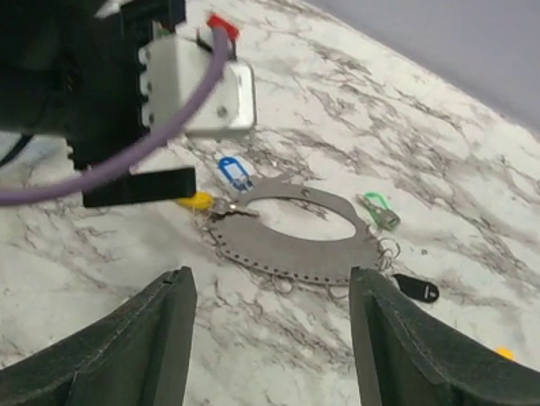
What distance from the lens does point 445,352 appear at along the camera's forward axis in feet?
0.274

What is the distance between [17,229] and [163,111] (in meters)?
0.258

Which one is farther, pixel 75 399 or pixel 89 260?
pixel 89 260

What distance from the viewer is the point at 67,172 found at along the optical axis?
541 mm

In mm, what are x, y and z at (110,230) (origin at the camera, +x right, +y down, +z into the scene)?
(-148, 26, 501)

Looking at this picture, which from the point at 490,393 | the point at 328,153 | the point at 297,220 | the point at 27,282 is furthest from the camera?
the point at 328,153

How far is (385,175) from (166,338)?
1.674 ft

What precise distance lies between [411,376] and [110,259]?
43.8cm

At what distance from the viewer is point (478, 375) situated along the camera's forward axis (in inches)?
2.87

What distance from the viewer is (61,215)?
0.506 metres

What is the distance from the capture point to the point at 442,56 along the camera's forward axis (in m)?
0.737

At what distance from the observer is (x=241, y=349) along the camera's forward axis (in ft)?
1.436

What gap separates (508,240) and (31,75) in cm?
47.7

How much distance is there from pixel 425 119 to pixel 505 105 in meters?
0.128

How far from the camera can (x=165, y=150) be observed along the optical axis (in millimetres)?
578

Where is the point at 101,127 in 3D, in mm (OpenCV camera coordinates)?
(-104, -46, 333)

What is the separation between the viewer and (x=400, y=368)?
7.9cm

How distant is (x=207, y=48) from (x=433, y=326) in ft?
0.774

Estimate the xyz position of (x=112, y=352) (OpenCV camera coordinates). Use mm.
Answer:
(-26, 24, 88)

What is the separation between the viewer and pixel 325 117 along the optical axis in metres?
0.651

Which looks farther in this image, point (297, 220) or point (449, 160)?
point (449, 160)

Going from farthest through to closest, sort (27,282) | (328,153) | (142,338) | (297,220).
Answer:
1. (328,153)
2. (297,220)
3. (27,282)
4. (142,338)
